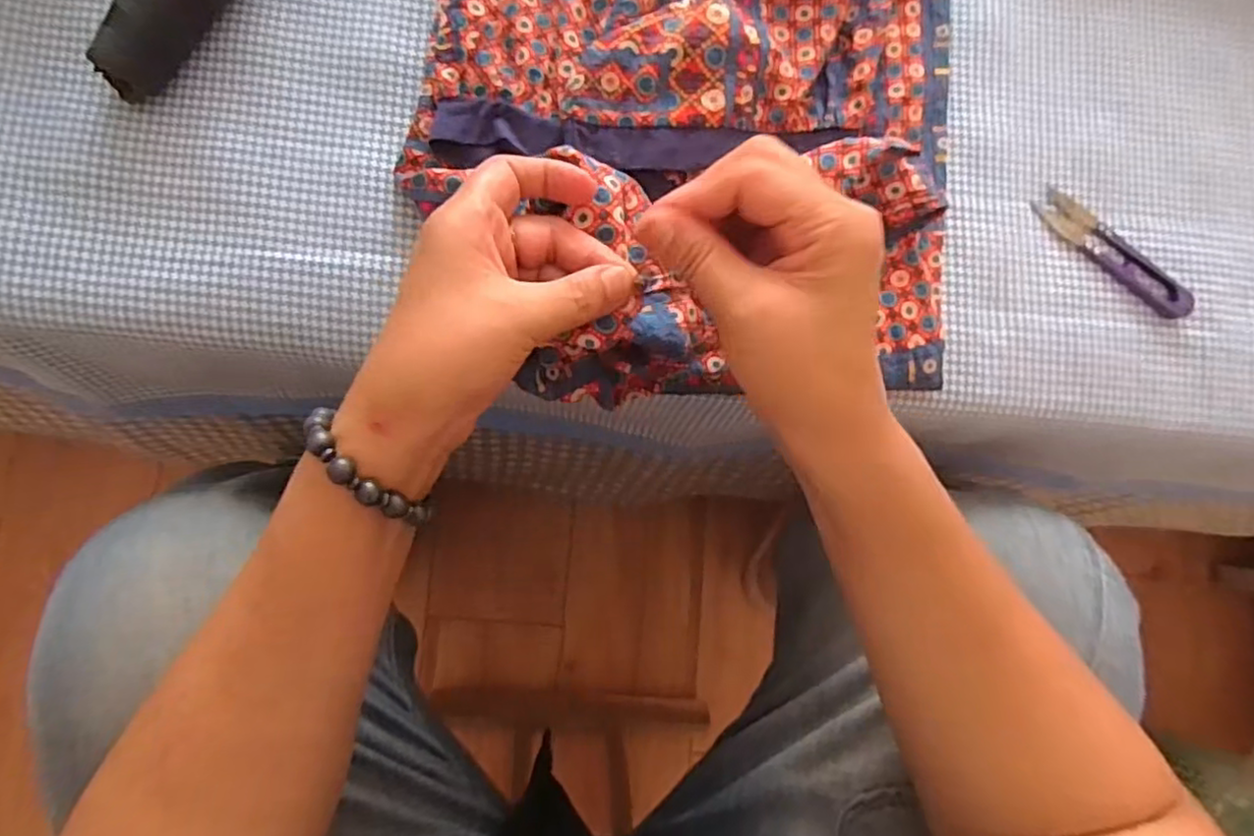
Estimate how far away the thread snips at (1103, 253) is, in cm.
38.2
